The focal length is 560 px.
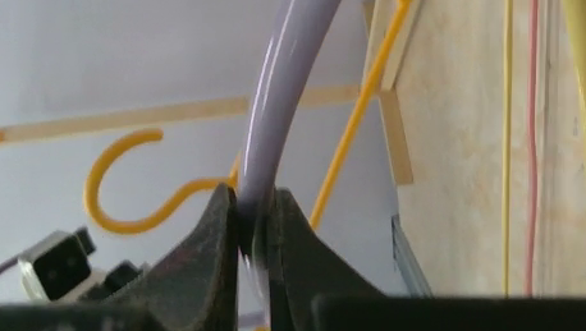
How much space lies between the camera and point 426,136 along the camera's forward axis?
610 millimetres

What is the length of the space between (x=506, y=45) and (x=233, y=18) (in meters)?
0.51

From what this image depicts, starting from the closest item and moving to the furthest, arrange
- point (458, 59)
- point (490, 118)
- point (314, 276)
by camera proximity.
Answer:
point (314, 276), point (490, 118), point (458, 59)

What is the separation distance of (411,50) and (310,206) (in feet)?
1.18

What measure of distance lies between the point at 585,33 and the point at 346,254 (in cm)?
74.9

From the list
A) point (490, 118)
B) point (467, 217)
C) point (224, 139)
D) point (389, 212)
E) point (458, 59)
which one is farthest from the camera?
point (389, 212)

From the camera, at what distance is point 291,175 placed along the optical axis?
0.89 metres

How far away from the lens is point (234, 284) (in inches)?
3.31

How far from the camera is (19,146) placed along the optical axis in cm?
84.9

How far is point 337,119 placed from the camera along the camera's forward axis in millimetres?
855

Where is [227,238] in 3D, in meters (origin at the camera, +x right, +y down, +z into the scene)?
(-0.013, 0.014, 0.106)

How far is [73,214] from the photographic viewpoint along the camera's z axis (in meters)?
0.89

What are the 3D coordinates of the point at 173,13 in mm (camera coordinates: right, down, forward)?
(-175, -222, 786)

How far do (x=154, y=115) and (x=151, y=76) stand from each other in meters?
0.07

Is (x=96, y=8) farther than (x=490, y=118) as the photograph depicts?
Yes

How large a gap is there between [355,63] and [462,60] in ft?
1.24

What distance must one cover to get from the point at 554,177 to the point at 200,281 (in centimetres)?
28.5

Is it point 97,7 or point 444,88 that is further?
point 97,7

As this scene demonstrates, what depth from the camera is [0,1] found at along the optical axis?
2.526ft

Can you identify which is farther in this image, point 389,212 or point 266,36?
point 389,212

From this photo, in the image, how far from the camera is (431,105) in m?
0.57

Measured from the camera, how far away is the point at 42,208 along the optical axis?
2.914 feet

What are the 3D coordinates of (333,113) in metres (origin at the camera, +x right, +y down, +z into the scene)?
(0.061, -0.082, 0.851)
